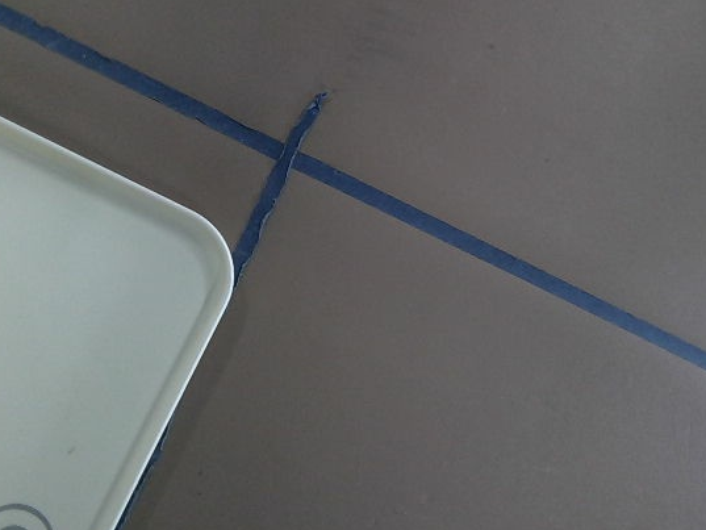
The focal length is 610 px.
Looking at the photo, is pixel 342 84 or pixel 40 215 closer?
pixel 40 215

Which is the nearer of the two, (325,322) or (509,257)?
(325,322)

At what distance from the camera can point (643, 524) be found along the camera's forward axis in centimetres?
34.9

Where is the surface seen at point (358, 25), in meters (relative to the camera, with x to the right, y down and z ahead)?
(0.003, -0.130, 0.335)

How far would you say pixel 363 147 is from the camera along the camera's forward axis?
331 millimetres

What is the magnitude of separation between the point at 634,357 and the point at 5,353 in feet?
1.097

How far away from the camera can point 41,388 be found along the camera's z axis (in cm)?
28.8

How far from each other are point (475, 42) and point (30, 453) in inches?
12.32

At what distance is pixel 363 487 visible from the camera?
1.045 ft

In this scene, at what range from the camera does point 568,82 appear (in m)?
0.359

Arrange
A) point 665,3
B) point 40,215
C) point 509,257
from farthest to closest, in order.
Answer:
point 665,3 > point 509,257 > point 40,215

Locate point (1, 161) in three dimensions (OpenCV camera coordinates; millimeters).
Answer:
(-165, -49, 292)

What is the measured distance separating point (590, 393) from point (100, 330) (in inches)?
10.50

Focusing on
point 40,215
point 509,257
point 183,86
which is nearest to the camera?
point 40,215

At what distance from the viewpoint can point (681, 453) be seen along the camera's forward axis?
35.8 centimetres

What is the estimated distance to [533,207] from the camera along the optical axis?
1.145 feet

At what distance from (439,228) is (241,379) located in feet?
0.437

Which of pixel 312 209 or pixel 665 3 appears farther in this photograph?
pixel 665 3

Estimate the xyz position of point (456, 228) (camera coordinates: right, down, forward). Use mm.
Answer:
(58, -20, 339)

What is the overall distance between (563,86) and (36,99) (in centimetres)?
28.4

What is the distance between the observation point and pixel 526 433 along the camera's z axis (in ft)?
1.112

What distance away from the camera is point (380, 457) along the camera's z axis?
32.1 centimetres

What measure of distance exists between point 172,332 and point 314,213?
0.093m
